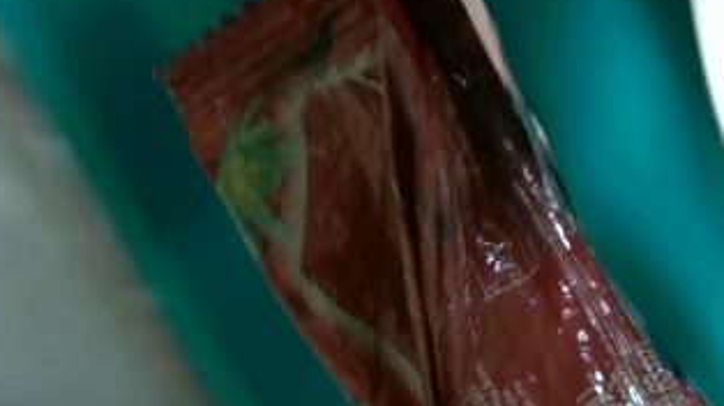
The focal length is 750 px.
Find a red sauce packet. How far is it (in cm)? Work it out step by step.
Pixel: (367, 141)
Edge pixels: (353, 398), (591, 256)
Apparent span = √((591 − 353)² + (398 − 256)²) = 277 px
Real span ≈ 3.8 cm
Depth = focal length × real span / apparent span = 750 × 3.8 / 277 = 10.3 cm
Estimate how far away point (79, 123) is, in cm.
12.4
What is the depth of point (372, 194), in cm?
9.5
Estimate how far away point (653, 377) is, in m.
0.11
